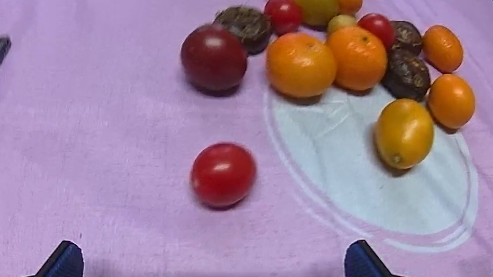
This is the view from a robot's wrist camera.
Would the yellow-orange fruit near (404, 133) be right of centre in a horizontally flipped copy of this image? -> no
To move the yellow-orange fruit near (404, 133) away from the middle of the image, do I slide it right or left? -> right
